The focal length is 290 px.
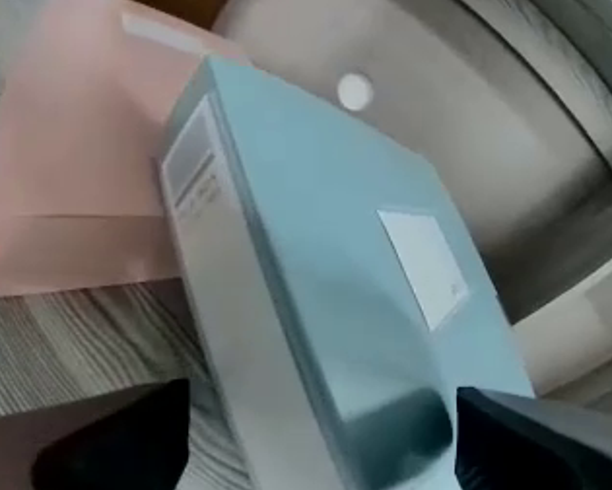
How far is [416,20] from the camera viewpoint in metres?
0.29

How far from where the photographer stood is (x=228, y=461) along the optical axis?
0.399 feet

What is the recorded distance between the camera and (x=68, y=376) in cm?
10.4

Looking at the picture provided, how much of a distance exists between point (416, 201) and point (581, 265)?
0.19m

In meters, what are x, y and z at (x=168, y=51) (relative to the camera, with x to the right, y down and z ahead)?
(-0.120, -0.167, 0.215)

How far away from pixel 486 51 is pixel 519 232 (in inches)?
8.91

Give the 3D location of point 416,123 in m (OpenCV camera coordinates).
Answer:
(0.138, -0.153, 0.339)

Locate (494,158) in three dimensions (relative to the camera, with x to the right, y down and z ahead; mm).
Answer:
(229, -106, 312)

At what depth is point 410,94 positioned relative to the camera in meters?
0.33

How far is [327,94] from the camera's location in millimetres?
373

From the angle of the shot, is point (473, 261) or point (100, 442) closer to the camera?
point (100, 442)

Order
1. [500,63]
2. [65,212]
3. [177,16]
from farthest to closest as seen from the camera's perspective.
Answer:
[177,16] → [500,63] → [65,212]

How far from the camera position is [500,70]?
0.888 ft

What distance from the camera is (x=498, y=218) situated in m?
0.33

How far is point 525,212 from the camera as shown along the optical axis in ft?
1.03

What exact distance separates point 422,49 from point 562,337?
44.4cm

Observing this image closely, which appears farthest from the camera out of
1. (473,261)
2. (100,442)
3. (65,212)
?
(473,261)

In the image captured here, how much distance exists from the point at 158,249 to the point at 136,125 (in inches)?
2.78

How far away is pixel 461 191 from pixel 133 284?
364mm

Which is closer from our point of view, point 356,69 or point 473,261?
point 473,261

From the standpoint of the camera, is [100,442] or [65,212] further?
[65,212]

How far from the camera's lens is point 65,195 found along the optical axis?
3.80 inches

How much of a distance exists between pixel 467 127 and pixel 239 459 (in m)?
0.39
